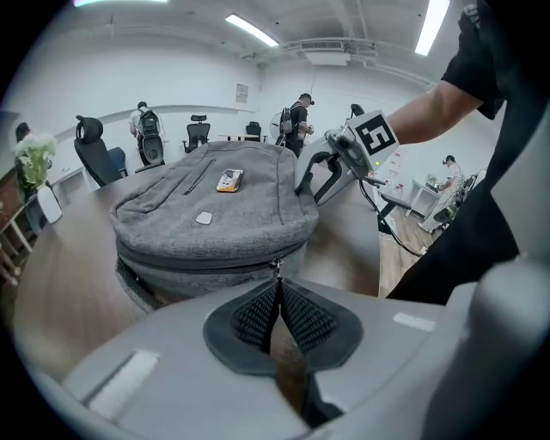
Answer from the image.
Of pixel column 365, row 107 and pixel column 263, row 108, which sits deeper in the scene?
Pixel column 263, row 108
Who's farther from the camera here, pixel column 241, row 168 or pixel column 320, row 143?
Pixel column 241, row 168
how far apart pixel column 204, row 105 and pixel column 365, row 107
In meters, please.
3.619 m
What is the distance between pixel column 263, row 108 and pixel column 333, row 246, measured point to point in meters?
4.533 m
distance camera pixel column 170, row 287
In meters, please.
0.111 m
